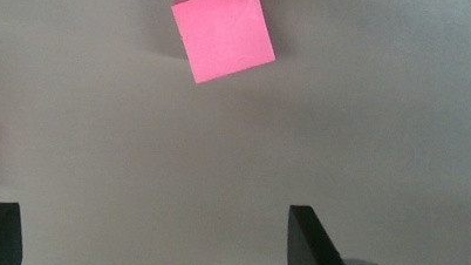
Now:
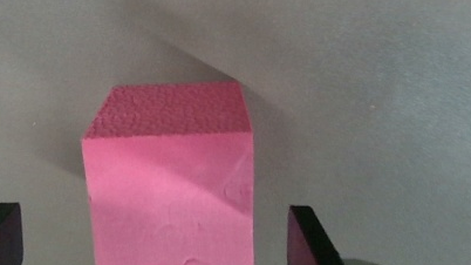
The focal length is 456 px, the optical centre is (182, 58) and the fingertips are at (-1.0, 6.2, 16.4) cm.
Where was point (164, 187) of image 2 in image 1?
[217, 21]
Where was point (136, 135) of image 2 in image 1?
out of view
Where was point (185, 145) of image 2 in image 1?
out of view
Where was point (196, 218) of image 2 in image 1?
[238, 34]
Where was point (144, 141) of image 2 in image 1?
out of view
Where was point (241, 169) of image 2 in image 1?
[253, 1]
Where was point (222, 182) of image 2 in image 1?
[245, 11]
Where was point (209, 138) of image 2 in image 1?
out of view
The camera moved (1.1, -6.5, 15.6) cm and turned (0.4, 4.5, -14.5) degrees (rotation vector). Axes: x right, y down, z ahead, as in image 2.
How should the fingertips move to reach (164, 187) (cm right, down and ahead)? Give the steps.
Match in image 1: (217, 21)
Lens distortion: small
Without the rotation = (217, 21) rotated by (-0.4, -4.5, 14.5) degrees = (189, 30)
Disparity in y = 30 − 187 = -157 px
Pixels from centre = 30 − 58 = -28 px
Depth = (focal length × move down − pixels from centre × move ahead) ÷ disparity = (456 × (-6.5) − (-28) × 15.6) ÷ (-157) = (-2964 − (-436.8)) ÷ (-157) = -2527.2 ÷ (-157) = 16.1 cm
Right of the camera = (x − centre x) × depth ÷ focal length = (164 − 182) × 16.1 ÷ 456 = -0.6 cm
Down from the camera = (y − centre y) × depth ÷ focal length = (187 − 58) × 16.1 ÷ 456 = 4.6 cm
From the fingertips = (right, down, depth) − fingertips = (-0.6, 4.6, 16.1) − (-1.0, 6.2, 16.4) = (0.4, -1.6, -0.3) cm
Between the fingers? maybe
